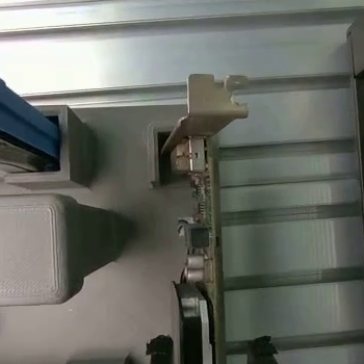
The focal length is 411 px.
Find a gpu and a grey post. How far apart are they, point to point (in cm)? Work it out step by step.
Gpu: at (204, 232), depth ≈ 16.9 cm
Grey post: at (23, 247), depth ≈ 10.1 cm
Difference across the image ≈ 4.8 cm
Depth difference = 16.9 - 10.1 = 6.8 cm
Straight-line distance = sqrt(difference across the image^2 + depth difference^2) = sqrt(4.8^2 + 6.8^2) = 8.3 cm
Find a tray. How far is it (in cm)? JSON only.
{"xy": [117, 315], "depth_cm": 24.5}
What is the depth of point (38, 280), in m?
0.10
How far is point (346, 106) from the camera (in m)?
0.25
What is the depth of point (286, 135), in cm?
24.9
